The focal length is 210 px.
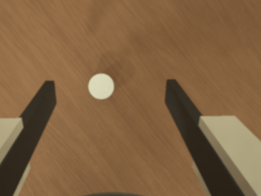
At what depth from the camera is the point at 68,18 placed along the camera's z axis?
0.24 meters

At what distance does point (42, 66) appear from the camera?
9.29 inches

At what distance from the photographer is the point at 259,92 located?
27.2cm

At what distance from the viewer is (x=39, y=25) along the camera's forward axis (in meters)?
0.23

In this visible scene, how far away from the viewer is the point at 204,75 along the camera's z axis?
26.2 centimetres

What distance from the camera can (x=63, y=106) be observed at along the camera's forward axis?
24.1 centimetres

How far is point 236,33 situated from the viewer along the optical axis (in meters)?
0.27

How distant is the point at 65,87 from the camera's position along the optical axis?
0.24 meters
